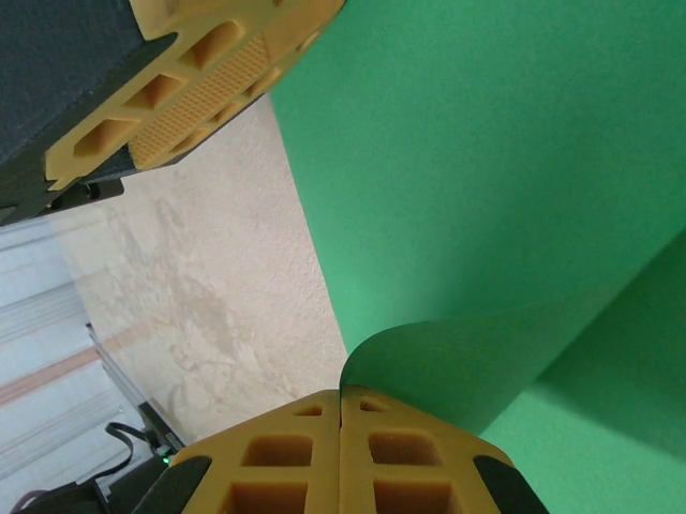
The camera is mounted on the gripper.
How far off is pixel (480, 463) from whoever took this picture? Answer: 6.1 centimeters
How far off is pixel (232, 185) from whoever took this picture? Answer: 15.4 centimeters
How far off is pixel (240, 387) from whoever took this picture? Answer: 22.8 centimeters
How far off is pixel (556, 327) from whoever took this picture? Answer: 7.8 centimeters
